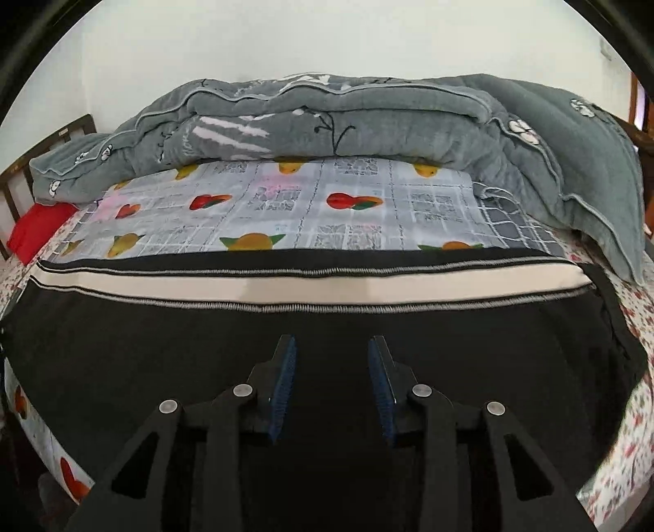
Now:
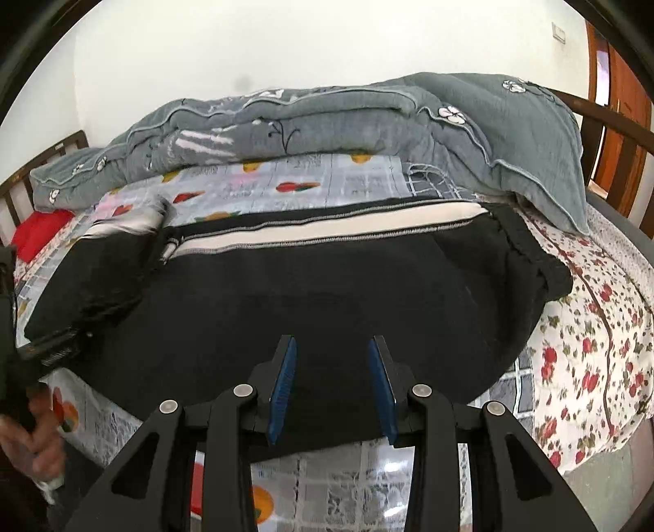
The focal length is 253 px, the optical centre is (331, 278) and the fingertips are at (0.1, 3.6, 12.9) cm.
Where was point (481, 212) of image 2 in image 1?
[585, 282]
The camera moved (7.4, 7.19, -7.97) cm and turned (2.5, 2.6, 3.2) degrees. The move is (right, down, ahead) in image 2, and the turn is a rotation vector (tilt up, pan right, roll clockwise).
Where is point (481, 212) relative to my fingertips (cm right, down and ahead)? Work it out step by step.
In image 1: (585, 282)
Lens distortion: too large to triangulate
Depth by eye ~ 24.5 cm
Right of the camera ~ 17.1 cm
Down from the camera ~ -7.6 cm
Offset = (right, down, depth) - fingertips = (17.1, -7.6, 24.5) - (0.1, 3.6, 12.9) = (17.0, -11.2, 11.6) cm
Between the fingers? no
